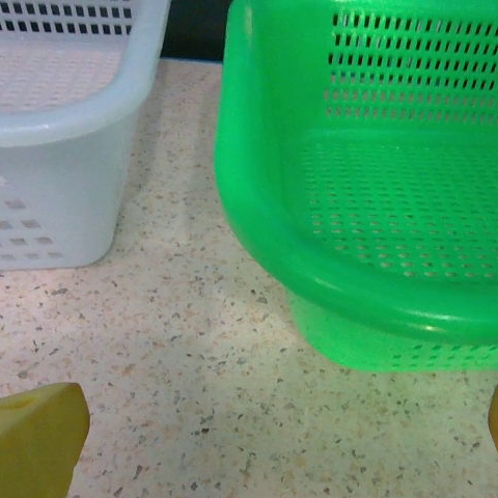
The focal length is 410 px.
Prompt: In the picture, does the white basket at (50, 78) sit to the left or to the right of the jaws of the gripper?
Response: Left.

Prompt: In the photo, do the fingertips sit to the right or to the left of the bright green perforated plastic basket at (415, 147)?
Response: Left.

